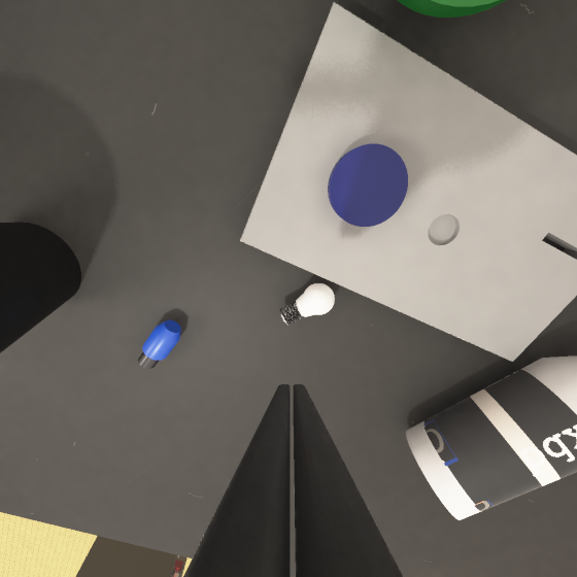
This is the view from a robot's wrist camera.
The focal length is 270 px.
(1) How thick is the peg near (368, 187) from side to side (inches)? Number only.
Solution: 1.5
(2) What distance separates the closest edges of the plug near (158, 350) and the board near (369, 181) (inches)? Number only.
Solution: 2.9
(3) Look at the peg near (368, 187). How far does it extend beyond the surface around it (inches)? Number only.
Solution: 0.3
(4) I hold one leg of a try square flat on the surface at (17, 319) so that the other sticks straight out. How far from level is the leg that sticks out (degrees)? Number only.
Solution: 8
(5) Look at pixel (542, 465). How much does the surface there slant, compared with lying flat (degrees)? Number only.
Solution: 18
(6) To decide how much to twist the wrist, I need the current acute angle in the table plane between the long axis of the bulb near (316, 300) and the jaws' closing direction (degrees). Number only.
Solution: 30
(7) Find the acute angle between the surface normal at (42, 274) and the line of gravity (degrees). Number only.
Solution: 83
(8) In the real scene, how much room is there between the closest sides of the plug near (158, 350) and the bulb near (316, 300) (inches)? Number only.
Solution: 2.6
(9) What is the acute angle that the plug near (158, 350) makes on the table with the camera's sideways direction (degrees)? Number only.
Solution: 51
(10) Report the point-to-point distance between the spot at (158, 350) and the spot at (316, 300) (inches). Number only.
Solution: 4.2
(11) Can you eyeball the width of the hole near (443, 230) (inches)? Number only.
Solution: 0.7
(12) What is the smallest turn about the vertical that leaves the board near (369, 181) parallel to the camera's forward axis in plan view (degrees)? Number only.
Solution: 66
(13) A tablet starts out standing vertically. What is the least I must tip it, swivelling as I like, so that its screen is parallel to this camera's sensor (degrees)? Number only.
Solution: 67
